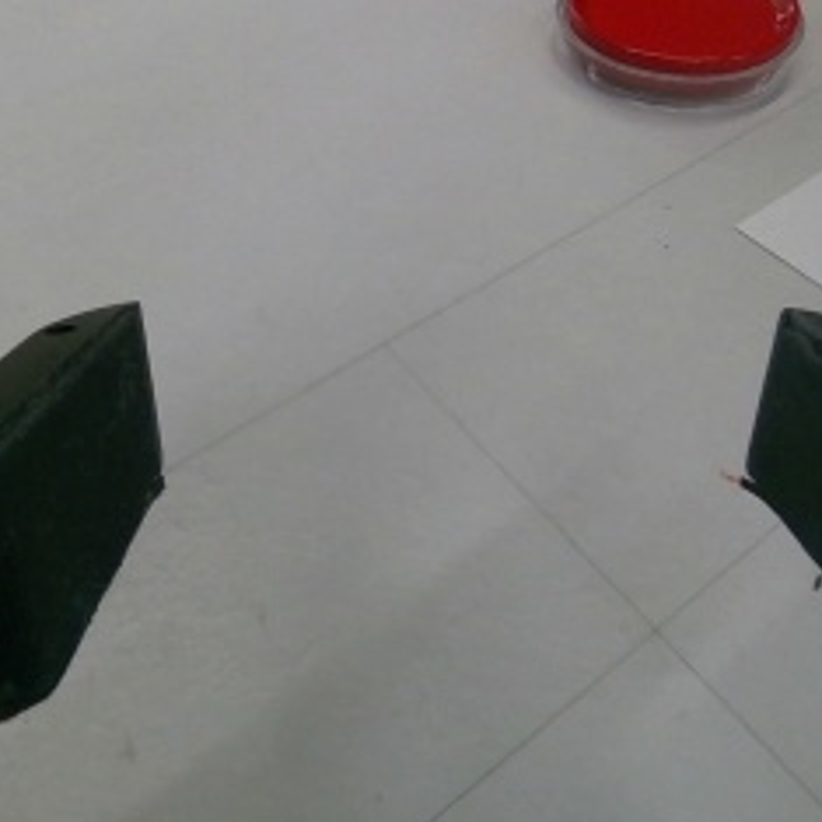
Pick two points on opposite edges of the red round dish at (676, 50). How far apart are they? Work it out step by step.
Real span ≈ 6.8 cm
Edge pixels: (575, 52), (792, 52)
Apparent span = 792 - 575 = 217 px
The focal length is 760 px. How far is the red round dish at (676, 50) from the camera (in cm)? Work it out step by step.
Depth = focal length * real span / apparent span = 760 * 6.8 / 217 = 23.8 cm
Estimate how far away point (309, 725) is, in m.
0.140
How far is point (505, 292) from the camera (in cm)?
20.0
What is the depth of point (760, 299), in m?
0.196
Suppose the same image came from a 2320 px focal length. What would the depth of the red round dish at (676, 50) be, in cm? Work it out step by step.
Depth = focal length * real span / apparent span = 2320 * 6.8 / 217 = 72.7 cm
